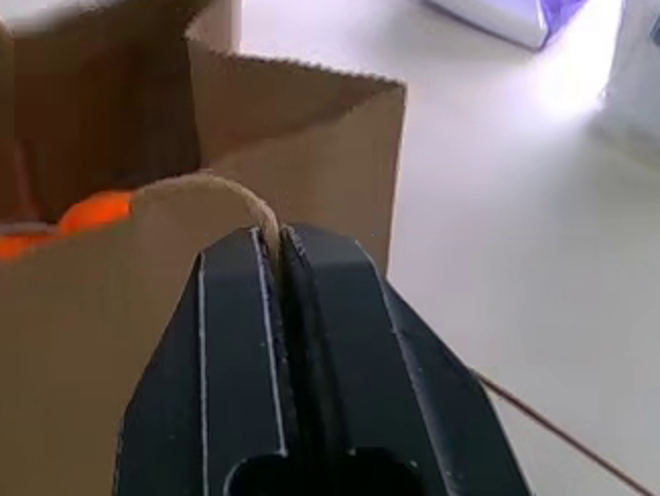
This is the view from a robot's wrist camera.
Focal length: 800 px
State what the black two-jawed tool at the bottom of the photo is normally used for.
Gripping and holding objects
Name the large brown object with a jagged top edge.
A paper bag
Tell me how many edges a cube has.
12 edges
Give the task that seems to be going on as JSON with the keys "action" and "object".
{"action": "grasping", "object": "brown paper bag"}
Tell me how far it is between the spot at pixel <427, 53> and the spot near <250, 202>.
about 37.5 cm
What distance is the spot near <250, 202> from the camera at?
about 11.3 cm
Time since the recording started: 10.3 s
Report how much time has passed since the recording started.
10.3 seconds have passed since the recording started.
